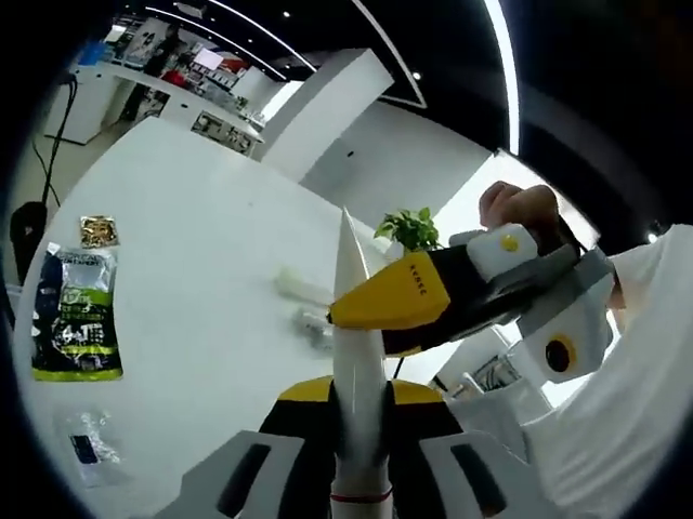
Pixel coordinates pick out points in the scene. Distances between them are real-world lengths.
line length the spot at 475,374 to the spot at 423,354:
186.9 cm
the spot at 422,247 depth:
122.3 cm
further back: the spot at 209,174 or the spot at 475,374:
the spot at 475,374
estimated depth of the spot at 284,116:
223.7 cm
